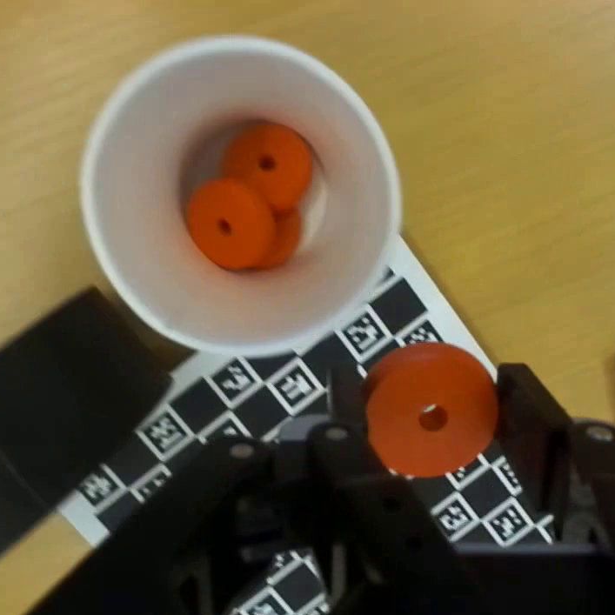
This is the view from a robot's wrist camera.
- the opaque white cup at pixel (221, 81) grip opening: 9 cm
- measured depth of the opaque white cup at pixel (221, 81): 20 cm
